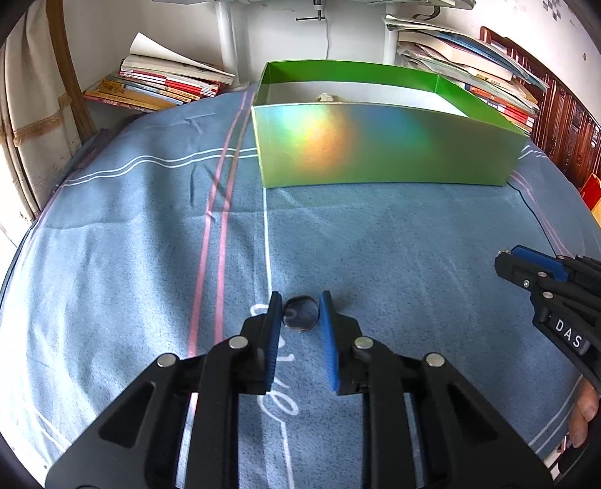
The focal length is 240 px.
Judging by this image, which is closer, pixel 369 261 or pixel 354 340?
pixel 354 340

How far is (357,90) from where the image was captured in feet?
0.95

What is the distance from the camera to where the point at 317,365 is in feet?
0.36

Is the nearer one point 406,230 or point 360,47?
point 406,230

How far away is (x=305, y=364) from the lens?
0.367ft

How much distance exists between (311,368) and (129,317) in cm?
12.4

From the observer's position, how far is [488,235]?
0.16 meters

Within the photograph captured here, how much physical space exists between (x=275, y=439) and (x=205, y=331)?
0.236 ft

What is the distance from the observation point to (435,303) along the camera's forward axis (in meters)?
0.13

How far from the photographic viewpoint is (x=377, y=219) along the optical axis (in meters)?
0.17

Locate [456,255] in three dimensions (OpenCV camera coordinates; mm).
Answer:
(116, 9, 148)

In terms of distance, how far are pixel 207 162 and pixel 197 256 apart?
0.12 metres

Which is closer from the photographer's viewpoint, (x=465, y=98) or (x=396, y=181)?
(x=396, y=181)

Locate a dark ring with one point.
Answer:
(300, 313)

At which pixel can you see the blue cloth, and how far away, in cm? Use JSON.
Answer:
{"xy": [395, 240], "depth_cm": 15.8}

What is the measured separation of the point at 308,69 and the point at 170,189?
0.801 feet

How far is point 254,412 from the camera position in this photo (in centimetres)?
9.5

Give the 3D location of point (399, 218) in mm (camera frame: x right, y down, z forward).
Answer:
(77, -20, 171)

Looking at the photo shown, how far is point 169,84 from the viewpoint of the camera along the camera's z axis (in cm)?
31.1
